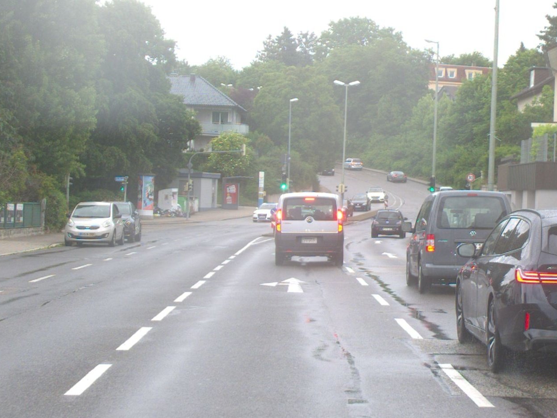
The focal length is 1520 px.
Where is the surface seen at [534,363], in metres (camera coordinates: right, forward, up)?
(2.15, 12.78, -1.29)

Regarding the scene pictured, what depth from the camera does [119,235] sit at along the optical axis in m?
54.2

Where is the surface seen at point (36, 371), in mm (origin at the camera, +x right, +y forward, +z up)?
(-2199, 13887, -1463)

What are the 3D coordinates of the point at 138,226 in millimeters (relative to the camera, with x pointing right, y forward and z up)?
(-5267, 57557, -660)

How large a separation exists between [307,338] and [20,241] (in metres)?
34.5

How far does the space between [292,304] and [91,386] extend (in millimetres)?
10319

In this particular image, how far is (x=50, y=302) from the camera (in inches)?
902

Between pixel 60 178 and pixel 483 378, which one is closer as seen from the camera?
pixel 483 378

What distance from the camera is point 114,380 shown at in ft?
42.9

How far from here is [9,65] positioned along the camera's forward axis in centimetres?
5922

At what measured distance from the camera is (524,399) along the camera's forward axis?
12505mm

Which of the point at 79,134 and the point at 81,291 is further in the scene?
the point at 79,134

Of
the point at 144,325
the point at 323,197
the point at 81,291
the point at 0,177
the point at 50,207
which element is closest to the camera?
the point at 144,325

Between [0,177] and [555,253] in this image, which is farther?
[0,177]

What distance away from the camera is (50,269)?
3377cm

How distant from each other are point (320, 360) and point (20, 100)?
47227 mm

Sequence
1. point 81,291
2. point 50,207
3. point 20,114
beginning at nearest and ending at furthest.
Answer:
1. point 81,291
2. point 20,114
3. point 50,207

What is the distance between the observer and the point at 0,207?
53.7m

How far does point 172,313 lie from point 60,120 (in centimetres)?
4548

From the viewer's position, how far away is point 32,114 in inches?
2488

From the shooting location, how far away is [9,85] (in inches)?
2336

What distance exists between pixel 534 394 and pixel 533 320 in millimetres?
607

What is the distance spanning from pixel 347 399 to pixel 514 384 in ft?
5.02
